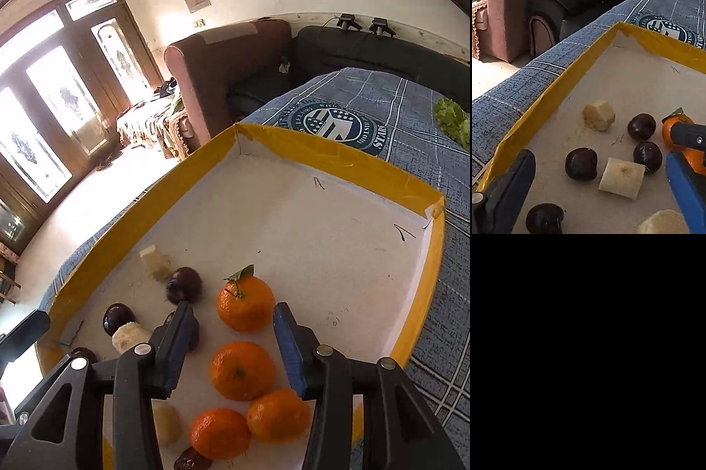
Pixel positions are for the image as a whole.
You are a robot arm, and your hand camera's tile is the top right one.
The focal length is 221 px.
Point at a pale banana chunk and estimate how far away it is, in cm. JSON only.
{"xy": [622, 178], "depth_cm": 15.5}
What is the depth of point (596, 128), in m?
0.217
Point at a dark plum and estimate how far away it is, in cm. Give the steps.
Position in the image: (581, 164)
Edge pixels: (565, 164), (597, 164)
Size in the image = 597 − 565 = 32 px
True size ≈ 2.6 cm
Depth = focal length × true size ÷ size in the image = 221 × 2.6 ÷ 32 = 18.0 cm
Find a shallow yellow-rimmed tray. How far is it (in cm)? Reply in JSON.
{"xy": [516, 136], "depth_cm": 16.1}
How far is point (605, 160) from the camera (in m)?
0.195
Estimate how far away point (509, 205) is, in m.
0.074
